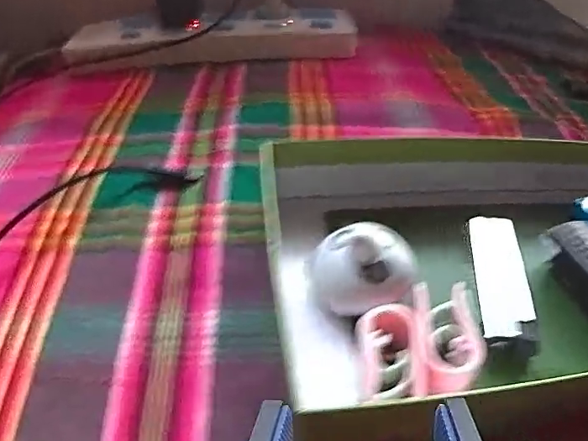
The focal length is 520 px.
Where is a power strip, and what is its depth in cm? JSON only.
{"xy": [307, 34], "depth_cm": 40.2}
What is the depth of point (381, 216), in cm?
26.1
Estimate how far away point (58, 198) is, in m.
0.253
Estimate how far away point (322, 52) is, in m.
0.414
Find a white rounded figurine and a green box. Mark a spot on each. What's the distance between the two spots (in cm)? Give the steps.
White rounded figurine: pixel (362, 265), depth: about 20.5 cm
Green box: pixel (418, 186), depth: about 27.2 cm
Difference in the image plane: about 5.4 cm
Depth difference = 27.2 - 20.5 = 6.7 cm
Straight-line distance = sqrt(difference in the image plane^2 + depth difference^2) = sqrt(5.4^2 + 6.7^2) = 8.6 cm
